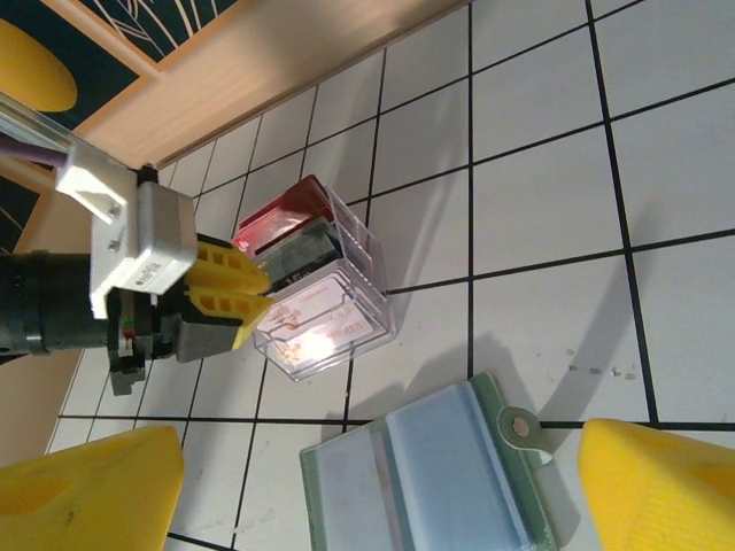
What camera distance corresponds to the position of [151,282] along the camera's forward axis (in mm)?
226

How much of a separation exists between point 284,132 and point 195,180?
0.179 m

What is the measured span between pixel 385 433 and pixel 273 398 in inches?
5.01

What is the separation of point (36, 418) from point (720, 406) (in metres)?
0.812

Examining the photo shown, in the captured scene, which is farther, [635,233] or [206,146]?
[206,146]

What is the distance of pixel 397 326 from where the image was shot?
0.345 metres

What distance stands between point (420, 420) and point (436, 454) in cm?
2.2

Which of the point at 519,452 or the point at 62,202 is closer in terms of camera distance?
the point at 519,452

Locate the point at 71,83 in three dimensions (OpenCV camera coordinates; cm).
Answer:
(-42.7, -28.5, 64.9)

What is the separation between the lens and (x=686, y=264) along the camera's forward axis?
9.69 inches

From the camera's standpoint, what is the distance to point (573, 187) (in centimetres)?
30.4

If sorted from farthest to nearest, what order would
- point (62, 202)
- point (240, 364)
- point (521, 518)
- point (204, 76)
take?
point (62, 202) > point (204, 76) > point (240, 364) > point (521, 518)

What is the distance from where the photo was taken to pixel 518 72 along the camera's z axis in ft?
1.219

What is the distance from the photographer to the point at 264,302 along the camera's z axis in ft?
1.004

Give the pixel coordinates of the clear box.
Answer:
[327, 316]

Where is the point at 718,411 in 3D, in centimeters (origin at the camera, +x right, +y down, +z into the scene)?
(16.8, 6.3, 21.5)

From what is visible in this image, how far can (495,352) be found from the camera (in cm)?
29.2

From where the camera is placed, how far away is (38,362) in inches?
26.69
